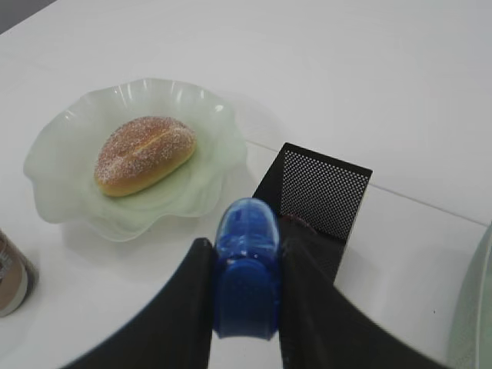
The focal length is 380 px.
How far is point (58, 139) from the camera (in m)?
0.410
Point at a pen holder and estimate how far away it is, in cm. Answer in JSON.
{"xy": [317, 208], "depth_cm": 34.0}
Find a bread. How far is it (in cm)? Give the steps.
Location: (144, 154)
Endpoints: (97, 182), (183, 124)
Size in the image = √((183 − 97)² + (182 − 124)²) = 104 px
Actual size ≈ 10.8 cm
Distance = focal length × actual size ÷ size in the image = 380 × 10.8 ÷ 104 = 39.5 cm
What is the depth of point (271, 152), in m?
0.448
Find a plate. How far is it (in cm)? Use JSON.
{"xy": [54, 165], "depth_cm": 39.5}
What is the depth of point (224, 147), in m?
0.416
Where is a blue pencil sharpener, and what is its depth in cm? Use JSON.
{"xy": [246, 260], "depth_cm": 9.7}
